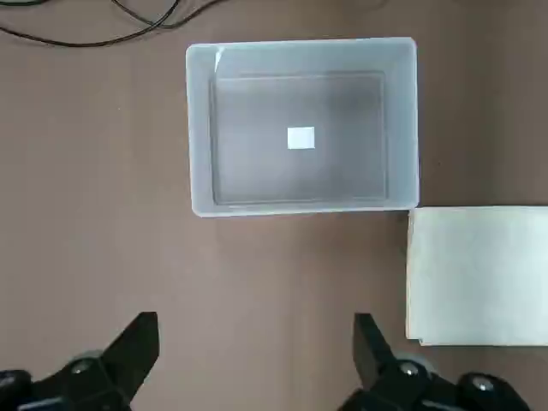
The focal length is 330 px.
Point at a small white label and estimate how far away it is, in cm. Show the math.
Position in the image: (300, 136)
Opposite edges: (288, 137), (313, 137)
Apparent span = 313 - 288 = 25 px
True span ≈ 4.4 cm
Distance from the camera = focal length × true span / apparent span = 330 × 4.4 / 25 = 58.1 cm
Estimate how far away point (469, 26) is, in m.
0.556
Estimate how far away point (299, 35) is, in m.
0.559
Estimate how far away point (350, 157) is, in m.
0.570
